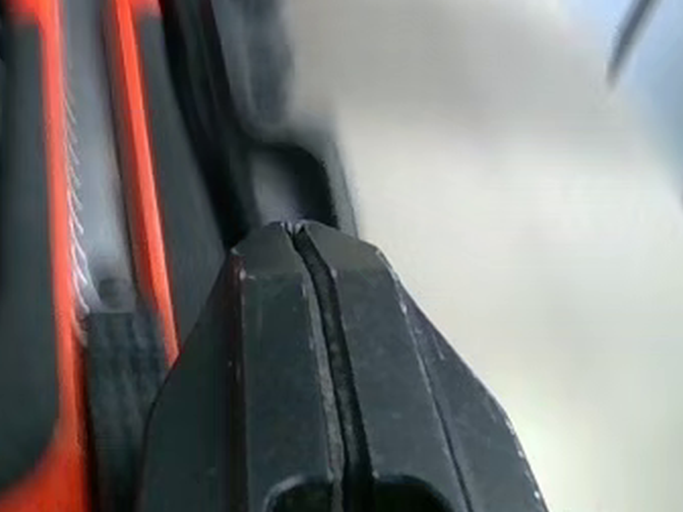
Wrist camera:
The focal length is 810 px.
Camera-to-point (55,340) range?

0.094 m.

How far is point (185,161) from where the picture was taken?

It's about 0.123 m away.

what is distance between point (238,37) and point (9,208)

Straight line: 0.053 m.

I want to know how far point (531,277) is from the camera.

The depth is 0.173 m.

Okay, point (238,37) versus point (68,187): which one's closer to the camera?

It looks like point (68,187) is nearer.

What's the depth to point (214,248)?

Somewhere near 0.114 m.

